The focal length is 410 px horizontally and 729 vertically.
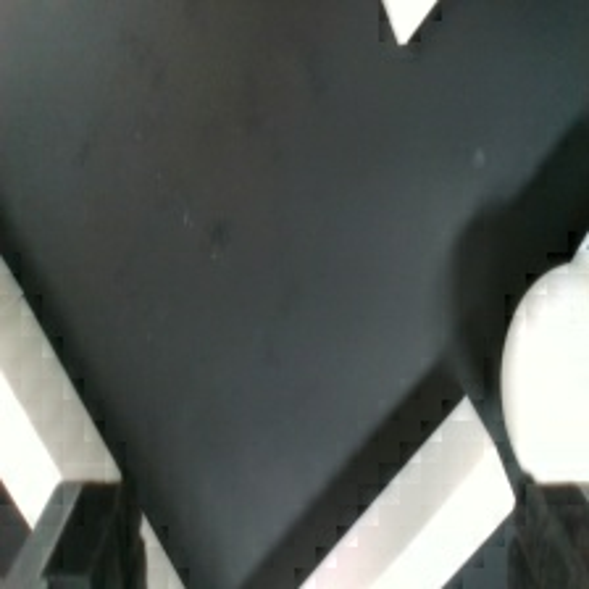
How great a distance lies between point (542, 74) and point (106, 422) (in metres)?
0.223

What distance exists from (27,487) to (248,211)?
0.113 meters

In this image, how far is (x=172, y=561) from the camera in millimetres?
219

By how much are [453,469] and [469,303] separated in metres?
0.046

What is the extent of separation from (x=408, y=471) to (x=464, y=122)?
3.88 inches

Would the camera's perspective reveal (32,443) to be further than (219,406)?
No

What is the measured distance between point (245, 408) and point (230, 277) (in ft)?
0.127

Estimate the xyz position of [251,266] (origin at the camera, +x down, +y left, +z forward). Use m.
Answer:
(-0.006, 0.022, 0.196)

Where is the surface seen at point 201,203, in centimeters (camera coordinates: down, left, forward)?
(-2.2, 4.5, 19.0)

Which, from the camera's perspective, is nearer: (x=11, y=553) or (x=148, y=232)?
(x=148, y=232)

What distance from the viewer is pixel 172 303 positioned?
7.75 inches

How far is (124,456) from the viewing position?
0.207 m

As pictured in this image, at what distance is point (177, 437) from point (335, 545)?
0.288 ft

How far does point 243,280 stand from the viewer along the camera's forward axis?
0.196 m

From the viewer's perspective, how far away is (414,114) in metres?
0.186

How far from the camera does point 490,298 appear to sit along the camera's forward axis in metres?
0.202

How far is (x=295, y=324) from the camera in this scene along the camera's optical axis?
7.91 inches

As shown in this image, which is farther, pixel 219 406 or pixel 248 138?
pixel 219 406

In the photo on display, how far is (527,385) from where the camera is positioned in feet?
0.549

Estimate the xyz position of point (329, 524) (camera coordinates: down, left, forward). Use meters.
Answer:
(0.070, -0.016, 0.219)

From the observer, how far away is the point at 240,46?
7.05 inches
